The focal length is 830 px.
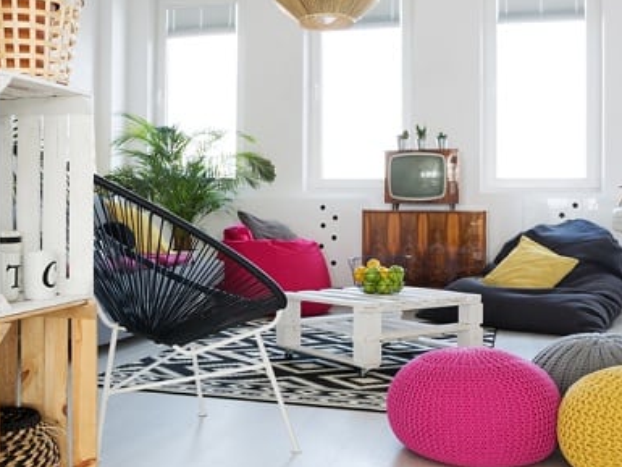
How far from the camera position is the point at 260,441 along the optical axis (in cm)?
249

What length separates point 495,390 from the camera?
7.37 ft

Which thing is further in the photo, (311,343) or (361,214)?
(361,214)

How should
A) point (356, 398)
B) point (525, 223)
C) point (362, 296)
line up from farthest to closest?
1. point (525, 223)
2. point (362, 296)
3. point (356, 398)

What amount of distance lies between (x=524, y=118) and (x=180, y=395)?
4.21 metres

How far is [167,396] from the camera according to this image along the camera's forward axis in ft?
10.1

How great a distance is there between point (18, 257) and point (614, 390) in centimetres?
148

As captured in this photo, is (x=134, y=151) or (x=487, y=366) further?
(x=134, y=151)

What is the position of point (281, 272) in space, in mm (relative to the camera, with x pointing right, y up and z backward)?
(-197, -260, -5529)

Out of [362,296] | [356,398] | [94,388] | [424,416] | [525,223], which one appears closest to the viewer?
[94,388]

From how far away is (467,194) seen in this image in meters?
6.39

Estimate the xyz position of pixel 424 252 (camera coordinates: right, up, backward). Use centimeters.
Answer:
(80, -14, -592)

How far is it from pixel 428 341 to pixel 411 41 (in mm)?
2984

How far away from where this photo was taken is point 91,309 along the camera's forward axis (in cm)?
192

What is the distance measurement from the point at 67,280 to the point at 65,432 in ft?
1.21

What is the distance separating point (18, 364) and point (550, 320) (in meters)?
3.58

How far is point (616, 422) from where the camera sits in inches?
80.9

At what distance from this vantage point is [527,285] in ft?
17.9

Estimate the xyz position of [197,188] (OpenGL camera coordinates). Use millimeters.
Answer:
(-840, 335, -6109)

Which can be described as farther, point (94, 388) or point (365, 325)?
point (365, 325)

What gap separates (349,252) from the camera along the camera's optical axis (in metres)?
6.45

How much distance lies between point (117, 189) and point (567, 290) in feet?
12.7

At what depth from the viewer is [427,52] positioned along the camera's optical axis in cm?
644
